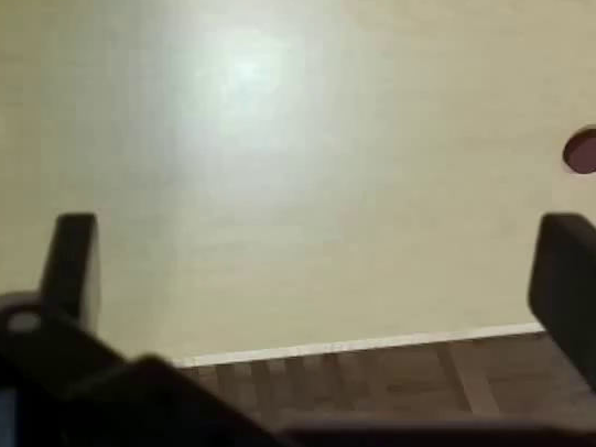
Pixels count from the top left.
Prompt: So is the surface at <410, 43> further from the camera than 100cm, would you say?
Response: no

Prompt: Estimate the distance between the camera and the surface at <110, 14>. Answer in a sentence.
Response: I'd say 54.7cm.

Prompt: Please determine how far apart the surface at <490, 259> and the surface at <595, 64> are. Tell me briefly.
Response: Around 20.8cm.

Prompt: I'd like the distance from the camera to the surface at <385, 19>. Answer in a sentence.
Response: That's 60.5cm.

